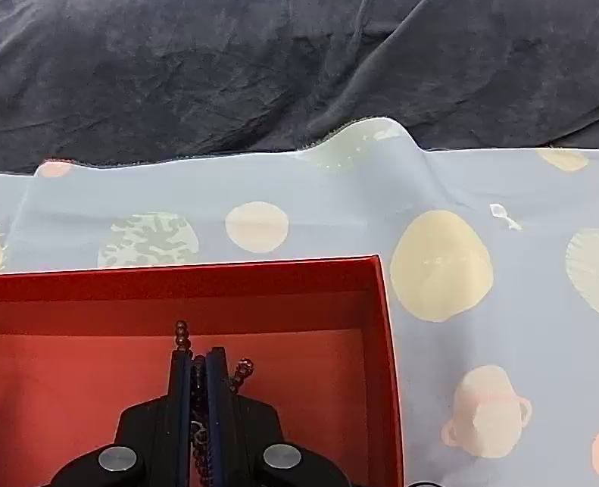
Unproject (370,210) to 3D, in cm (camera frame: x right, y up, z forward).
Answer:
(3.3, 1.5, 21.5)

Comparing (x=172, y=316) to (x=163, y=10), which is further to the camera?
(x=163, y=10)

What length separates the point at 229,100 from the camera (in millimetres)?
664

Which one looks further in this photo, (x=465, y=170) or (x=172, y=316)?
(x=465, y=170)

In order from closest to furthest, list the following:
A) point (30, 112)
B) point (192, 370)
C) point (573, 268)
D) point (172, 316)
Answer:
point (192, 370)
point (172, 316)
point (573, 268)
point (30, 112)

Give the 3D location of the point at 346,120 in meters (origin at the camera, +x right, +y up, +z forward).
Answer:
(0.075, 0.184, 0.693)

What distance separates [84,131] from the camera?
68.1 centimetres

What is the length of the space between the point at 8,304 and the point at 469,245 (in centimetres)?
19.2

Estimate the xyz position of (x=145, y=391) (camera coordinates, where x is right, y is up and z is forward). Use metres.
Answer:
(-0.060, -0.059, 0.174)

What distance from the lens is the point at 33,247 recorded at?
221 millimetres

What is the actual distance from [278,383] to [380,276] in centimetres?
6.1

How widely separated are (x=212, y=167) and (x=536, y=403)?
0.194 m

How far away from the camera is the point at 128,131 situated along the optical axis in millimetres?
692

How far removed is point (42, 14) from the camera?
561 mm

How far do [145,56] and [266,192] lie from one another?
0.468 meters

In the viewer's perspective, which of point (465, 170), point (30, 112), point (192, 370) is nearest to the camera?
point (192, 370)

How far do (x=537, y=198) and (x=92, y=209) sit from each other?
0.234 m

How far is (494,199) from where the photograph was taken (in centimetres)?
22.0

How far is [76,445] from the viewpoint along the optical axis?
160 millimetres

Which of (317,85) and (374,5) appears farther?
(317,85)

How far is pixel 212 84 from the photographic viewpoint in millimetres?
639

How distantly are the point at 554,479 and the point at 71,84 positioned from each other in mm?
716

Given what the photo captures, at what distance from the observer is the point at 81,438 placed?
0.532ft
